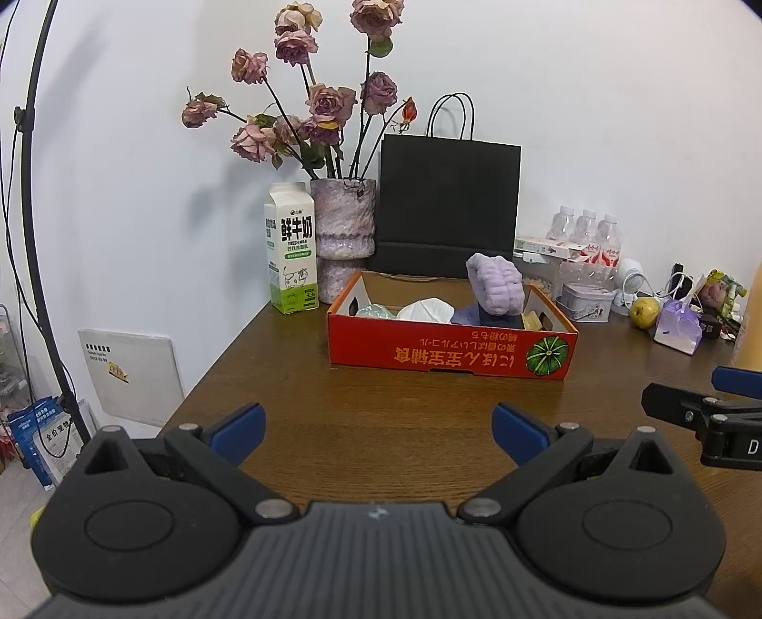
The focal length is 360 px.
Pretend the robot grabs the milk carton at [292, 255] and brings it to the red cardboard box at [450, 353]. Does the gripper carry it left or right in the frame?
Answer: right
To get to the milk carton at [292, 255], must the lilac plush roll move right or left in the picture?
Answer: left
For the black paper bag at [448, 205] to end up at the milk carton at [292, 255], does it shift right or left?
Answer: left
